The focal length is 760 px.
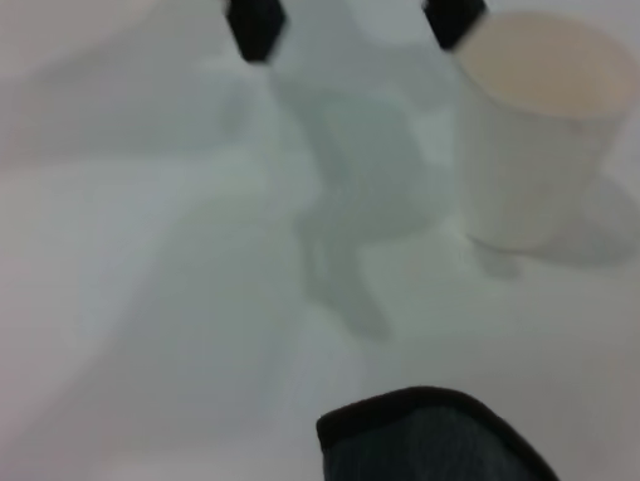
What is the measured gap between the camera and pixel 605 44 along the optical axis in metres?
0.31

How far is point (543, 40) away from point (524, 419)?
0.513 ft

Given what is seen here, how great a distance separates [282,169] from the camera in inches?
14.91

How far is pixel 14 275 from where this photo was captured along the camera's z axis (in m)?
0.33

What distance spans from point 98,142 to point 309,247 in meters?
0.13

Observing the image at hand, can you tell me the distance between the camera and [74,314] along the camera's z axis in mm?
315

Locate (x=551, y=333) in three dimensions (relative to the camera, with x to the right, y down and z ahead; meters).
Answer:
(0.095, 0.038, 0.313)

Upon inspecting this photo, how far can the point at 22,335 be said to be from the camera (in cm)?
30.7

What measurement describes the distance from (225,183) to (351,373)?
4.82 inches

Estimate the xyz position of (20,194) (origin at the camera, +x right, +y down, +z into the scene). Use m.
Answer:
(-0.140, -0.022, 0.362)

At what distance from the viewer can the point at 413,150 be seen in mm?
391

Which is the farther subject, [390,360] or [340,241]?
[340,241]

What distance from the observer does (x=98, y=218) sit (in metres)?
0.35

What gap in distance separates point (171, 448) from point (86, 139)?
0.598 ft

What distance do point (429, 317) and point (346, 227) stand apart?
0.06 m

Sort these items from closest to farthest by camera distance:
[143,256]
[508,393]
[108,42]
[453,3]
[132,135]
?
[453,3], [508,393], [143,256], [132,135], [108,42]

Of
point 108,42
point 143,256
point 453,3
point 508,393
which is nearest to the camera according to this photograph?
point 453,3

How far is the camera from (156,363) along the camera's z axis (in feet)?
0.98

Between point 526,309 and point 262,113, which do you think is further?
point 262,113

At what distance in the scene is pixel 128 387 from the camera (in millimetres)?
293

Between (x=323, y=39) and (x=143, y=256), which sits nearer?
(x=143, y=256)

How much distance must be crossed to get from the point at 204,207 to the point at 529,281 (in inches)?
5.99

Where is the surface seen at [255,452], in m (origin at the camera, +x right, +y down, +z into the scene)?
(-0.023, 0.076, 0.275)
